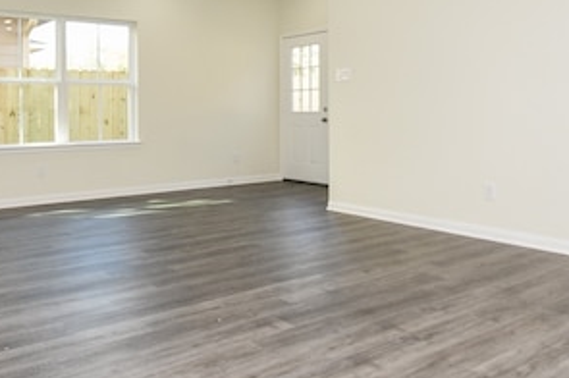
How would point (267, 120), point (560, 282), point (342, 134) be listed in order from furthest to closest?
point (267, 120)
point (342, 134)
point (560, 282)

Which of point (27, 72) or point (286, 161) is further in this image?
point (286, 161)

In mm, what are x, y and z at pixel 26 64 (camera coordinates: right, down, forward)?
(-2967, -1420, 6004)

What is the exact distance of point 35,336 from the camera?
8.68ft

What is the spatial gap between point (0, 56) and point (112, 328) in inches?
172

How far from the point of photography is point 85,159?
647 centimetres

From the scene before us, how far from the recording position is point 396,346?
108 inches

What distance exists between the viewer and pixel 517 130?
184 inches

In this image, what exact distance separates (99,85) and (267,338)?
4840mm

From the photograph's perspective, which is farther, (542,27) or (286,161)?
(286,161)

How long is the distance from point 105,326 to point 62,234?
7.09 ft

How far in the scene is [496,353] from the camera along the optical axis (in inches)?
107

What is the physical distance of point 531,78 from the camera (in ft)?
15.0

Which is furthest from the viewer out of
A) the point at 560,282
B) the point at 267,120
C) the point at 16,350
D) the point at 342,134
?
the point at 267,120

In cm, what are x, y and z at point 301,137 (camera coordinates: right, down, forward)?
(21, -76, 817)

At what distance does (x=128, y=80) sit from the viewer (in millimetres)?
6852

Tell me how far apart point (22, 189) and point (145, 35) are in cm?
242

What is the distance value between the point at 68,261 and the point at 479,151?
3.38 meters

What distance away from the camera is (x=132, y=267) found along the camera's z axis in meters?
3.83

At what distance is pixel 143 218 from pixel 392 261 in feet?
8.04

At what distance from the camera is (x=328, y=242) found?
4.70 meters

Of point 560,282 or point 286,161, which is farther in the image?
point 286,161

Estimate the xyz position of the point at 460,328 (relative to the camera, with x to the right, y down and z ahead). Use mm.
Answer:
(818, 653, 2984)
